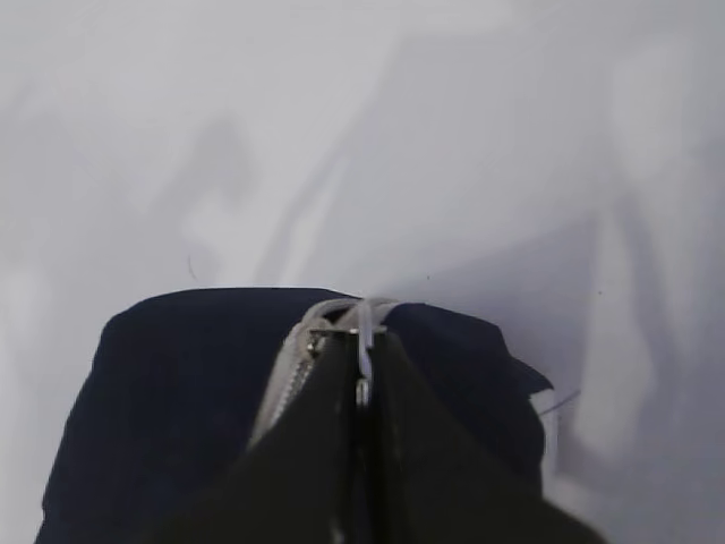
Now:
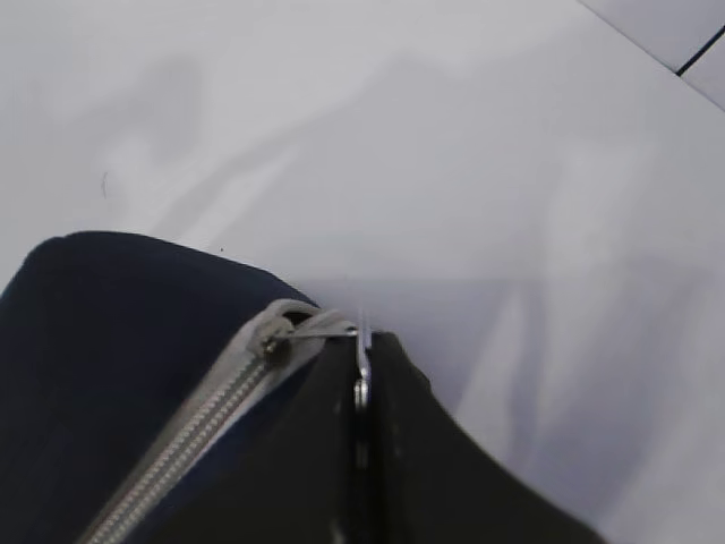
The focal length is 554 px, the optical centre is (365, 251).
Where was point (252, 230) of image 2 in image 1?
[328, 251]
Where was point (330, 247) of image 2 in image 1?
[404, 241]
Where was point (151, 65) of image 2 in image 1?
[194, 137]
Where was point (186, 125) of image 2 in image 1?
[240, 178]
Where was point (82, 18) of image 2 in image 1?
[125, 121]
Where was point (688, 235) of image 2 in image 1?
out of view
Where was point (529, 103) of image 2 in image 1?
[553, 26]
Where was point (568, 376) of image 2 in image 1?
[693, 285]
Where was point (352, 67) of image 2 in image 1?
[367, 64]
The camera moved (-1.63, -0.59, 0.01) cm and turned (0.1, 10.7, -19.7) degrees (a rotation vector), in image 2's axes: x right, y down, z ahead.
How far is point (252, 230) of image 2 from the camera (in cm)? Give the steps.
Match in image 1: (328, 251)
Lens distortion: small
With the camera's turn undone = (328, 251) rotated by (-0.1, -10.7, 19.7) degrees = (226, 221)
Parallax in x = 226 − 252 = -26 px
Pixels from centre = 226 − 365 = -139 px
Depth = (focal length × move right − pixels from centre × move ahead) / parallax = (554 × (-1.63) − (-139) × 0.01) / (-26) = (-903.02 − (-1.39)) / (-26) = -901.63 / (-26) = 34.7 cm
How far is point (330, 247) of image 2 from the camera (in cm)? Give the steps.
Match in image 1: (404, 241)
Lens distortion: small
With the camera's turn undone = (404, 241) rotated by (-0.1, -10.7, 19.7) degrees = (303, 238)
Parallax in x = 303 − 330 = -27 px
Pixels from centre = 303 − 365 = -62 px
Depth = (focal length × move right − pixels from centre × move ahead) / parallax = (554 × (-1.63) − (-62) × 0.01) / (-27) = (-903.02 − (-0.62)) / (-27) = -902.4 / (-27) = 33.4 cm
